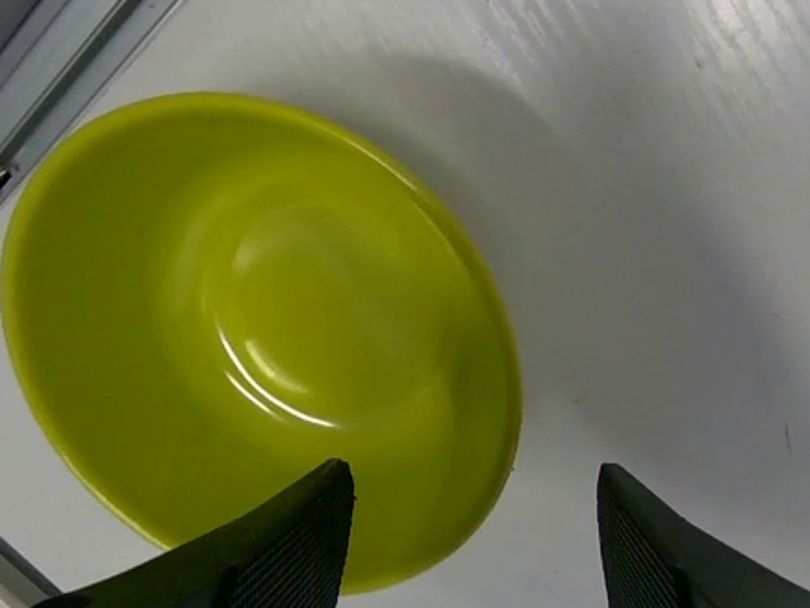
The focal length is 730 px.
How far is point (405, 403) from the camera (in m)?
0.195
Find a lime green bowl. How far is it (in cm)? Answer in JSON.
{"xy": [245, 312], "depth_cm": 19.2}
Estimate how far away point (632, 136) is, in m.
0.165
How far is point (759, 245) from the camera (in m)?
0.171
